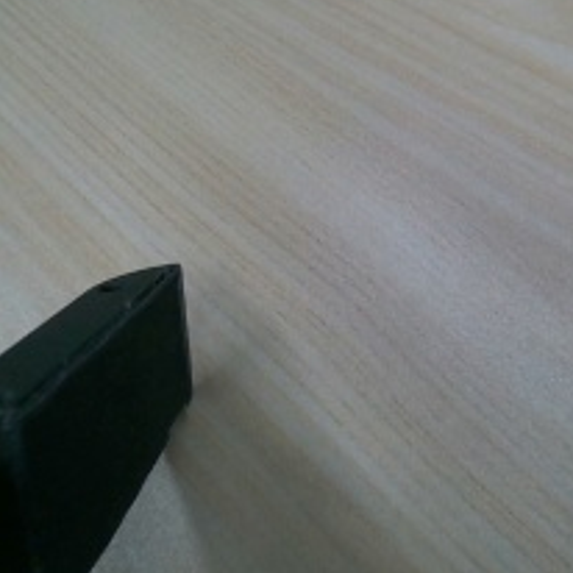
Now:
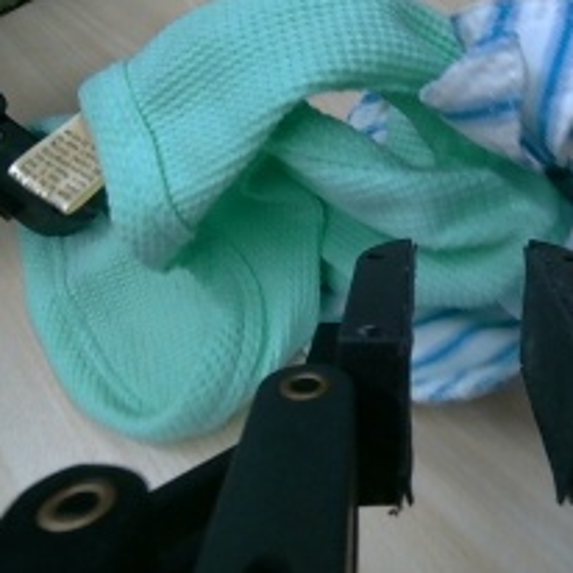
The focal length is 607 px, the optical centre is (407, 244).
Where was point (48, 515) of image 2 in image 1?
on the gripper
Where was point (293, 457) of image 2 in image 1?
on the gripper
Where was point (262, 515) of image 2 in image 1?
on the gripper
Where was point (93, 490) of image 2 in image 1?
on the gripper
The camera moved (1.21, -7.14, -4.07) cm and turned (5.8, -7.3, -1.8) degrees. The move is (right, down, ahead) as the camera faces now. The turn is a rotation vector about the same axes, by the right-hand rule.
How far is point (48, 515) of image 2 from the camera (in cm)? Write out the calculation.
In image 1: it moves with the camera, so can't triangulate
Estimated depth ≈ 5.3 cm
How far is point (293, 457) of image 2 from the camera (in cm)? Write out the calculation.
In image 1: it moves with the camera, so can't triangulate
Estimated depth ≈ 5.8 cm
